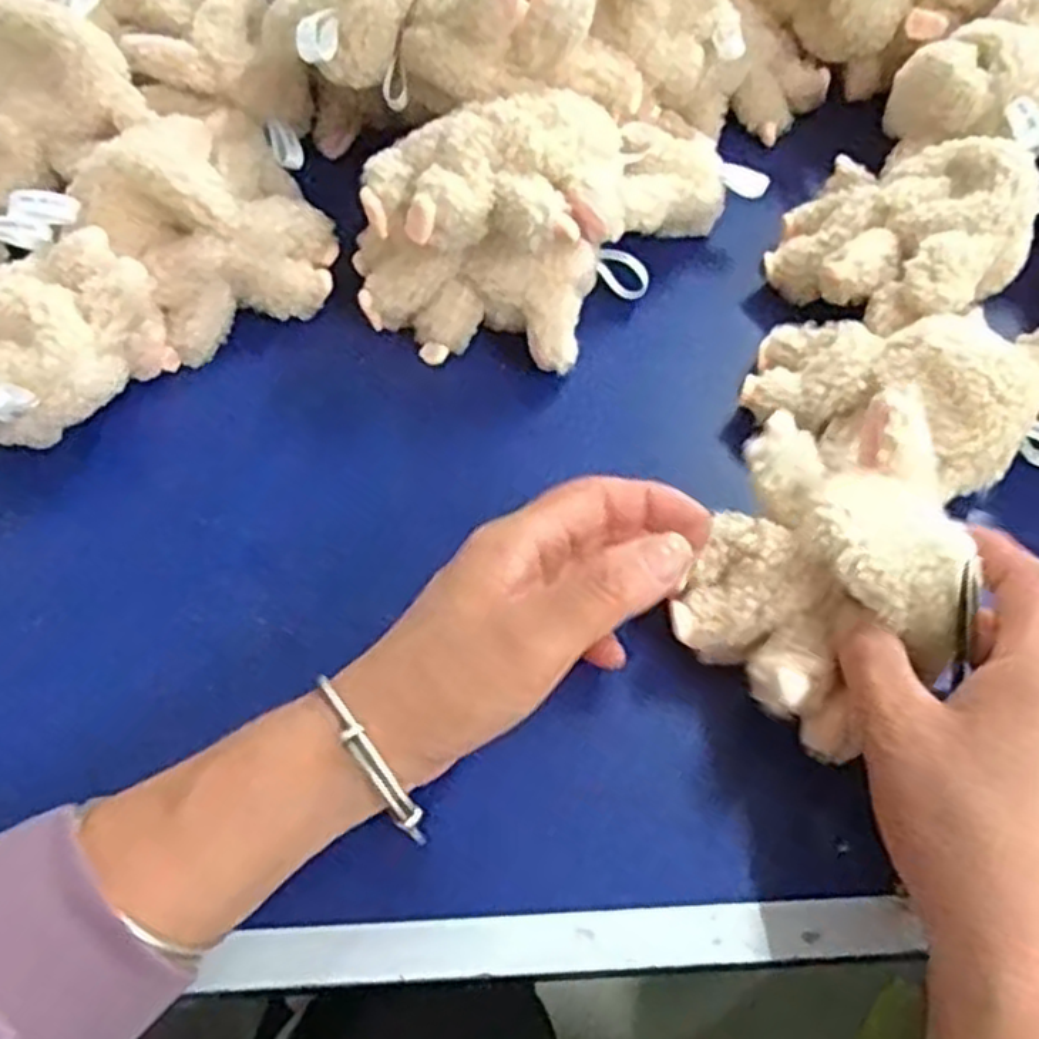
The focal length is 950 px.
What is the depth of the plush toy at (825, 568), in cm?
36.1
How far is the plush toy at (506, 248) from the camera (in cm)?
45.7
